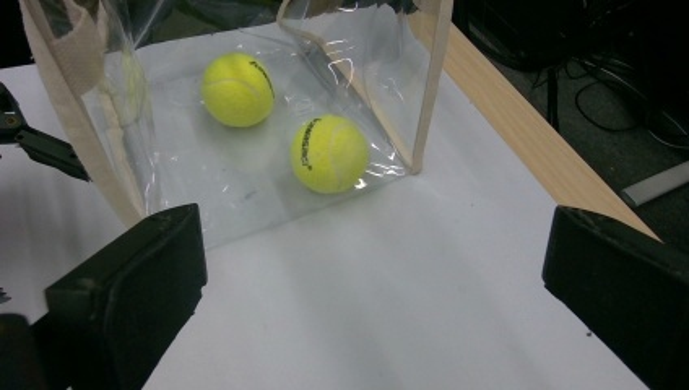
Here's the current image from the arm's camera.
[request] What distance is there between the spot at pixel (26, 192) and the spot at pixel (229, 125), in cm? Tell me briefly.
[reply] I'd say 17.4 cm.
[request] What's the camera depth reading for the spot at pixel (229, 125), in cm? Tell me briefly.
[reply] Somewhere near 33.6 cm.
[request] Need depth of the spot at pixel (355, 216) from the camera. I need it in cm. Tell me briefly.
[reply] It's roughly 31.4 cm from the lens.
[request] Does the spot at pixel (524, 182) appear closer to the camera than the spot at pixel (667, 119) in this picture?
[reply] Yes.
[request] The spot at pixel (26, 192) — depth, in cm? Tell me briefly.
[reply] The spot at pixel (26, 192) sits about 29.2 cm away.
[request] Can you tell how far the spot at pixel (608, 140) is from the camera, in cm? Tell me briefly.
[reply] I'd estimate 131.1 cm.
